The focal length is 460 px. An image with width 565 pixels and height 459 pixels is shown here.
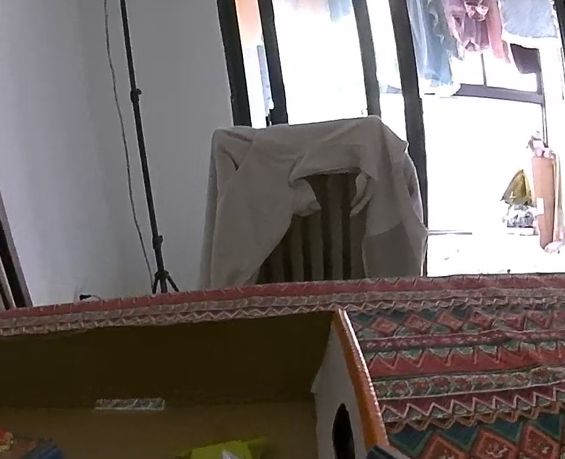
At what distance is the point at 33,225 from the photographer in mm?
1289

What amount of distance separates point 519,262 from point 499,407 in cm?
318.3

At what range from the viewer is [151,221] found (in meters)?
1.68

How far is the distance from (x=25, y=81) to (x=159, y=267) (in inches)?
34.02

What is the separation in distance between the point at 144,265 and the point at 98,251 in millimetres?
217

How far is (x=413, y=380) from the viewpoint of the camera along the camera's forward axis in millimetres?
339

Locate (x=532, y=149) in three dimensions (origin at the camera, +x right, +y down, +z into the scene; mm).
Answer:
(2140, -800, 3511)

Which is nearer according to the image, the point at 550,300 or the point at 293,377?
the point at 293,377

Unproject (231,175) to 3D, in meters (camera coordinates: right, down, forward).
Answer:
(-0.122, -0.136, 1.129)

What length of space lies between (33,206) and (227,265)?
682 millimetres

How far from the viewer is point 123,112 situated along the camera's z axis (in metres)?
1.74

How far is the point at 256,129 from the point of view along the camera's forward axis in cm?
113.0

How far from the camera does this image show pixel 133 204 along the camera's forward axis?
71.43 inches

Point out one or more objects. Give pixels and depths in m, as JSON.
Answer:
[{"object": "small label", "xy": [130, 404], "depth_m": 0.321}, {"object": "cardboard box", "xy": [148, 361], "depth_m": 0.317}]

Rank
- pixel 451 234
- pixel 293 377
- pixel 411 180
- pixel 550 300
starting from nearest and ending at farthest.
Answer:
pixel 293 377 → pixel 550 300 → pixel 411 180 → pixel 451 234

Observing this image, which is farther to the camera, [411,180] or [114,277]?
[114,277]

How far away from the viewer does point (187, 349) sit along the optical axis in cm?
31.5

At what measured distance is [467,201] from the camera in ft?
11.41
